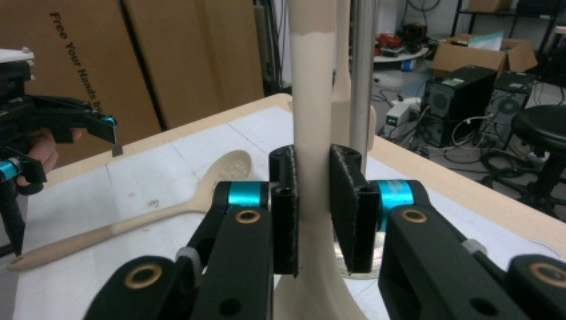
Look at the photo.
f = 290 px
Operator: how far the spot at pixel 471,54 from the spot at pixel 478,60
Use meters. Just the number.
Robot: 0.074
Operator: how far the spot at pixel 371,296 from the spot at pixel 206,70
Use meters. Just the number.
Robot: 1.829
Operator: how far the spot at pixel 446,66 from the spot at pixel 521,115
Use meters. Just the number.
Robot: 1.592
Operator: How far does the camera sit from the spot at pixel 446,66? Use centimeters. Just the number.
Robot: 235.4
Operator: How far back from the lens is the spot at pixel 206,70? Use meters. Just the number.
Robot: 1.870
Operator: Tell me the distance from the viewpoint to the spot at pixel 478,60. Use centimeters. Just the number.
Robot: 212.7
